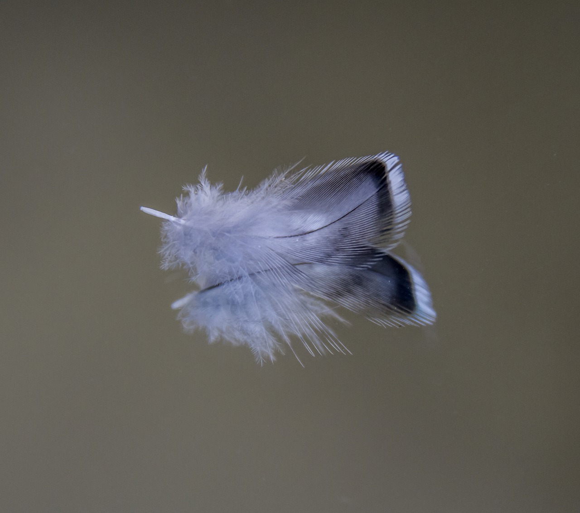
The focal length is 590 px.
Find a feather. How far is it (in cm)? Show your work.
Pixel: (296, 254)
Edges: (164, 268), (398, 240)
Size in the image = √((398 − 164)² + (268 − 240)²) = 236 px
Physical size ≈ 3.8 cm
Depth = focal length × physical size ÷ size in the image = 590 × 3.8 ÷ 236 = 9.5 cm
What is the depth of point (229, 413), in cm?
10.0
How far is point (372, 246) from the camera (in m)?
0.094
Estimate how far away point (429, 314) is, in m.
0.098
